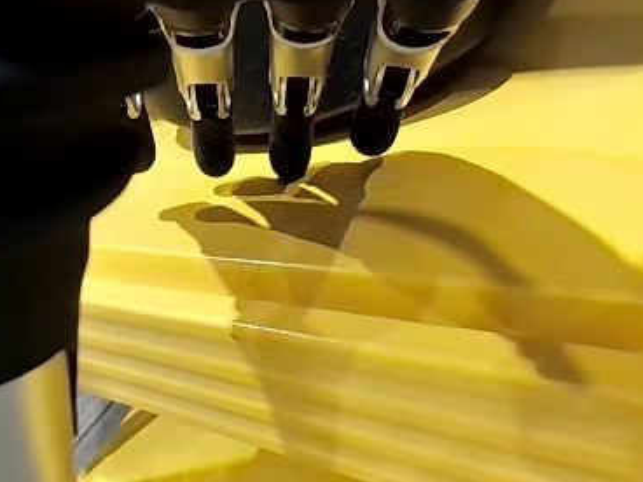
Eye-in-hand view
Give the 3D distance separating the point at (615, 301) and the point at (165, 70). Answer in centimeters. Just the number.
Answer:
9.7
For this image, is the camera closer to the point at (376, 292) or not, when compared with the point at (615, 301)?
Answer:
no
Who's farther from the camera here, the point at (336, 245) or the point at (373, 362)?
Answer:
point at (336, 245)
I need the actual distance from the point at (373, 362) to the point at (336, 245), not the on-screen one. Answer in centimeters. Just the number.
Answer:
3.7
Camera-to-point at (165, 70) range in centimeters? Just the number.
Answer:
6.5
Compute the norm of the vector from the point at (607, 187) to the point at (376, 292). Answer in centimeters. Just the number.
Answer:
6.2
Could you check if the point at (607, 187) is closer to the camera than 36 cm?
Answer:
yes
